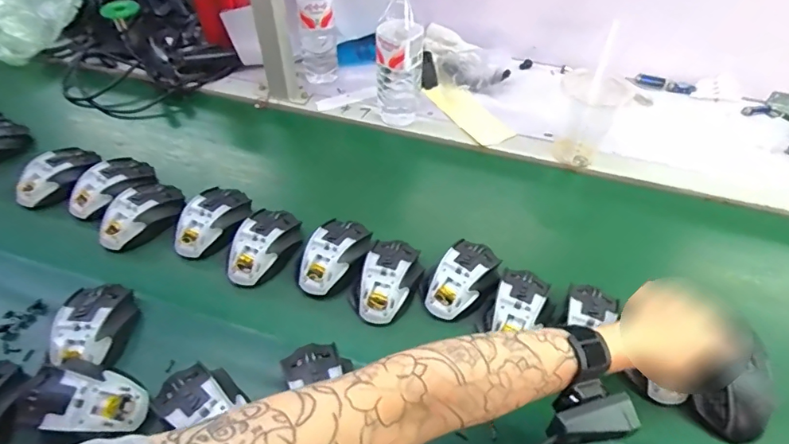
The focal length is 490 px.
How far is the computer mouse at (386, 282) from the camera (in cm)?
59.7
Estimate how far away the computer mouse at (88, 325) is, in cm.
53.5
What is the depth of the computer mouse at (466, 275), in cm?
59.9
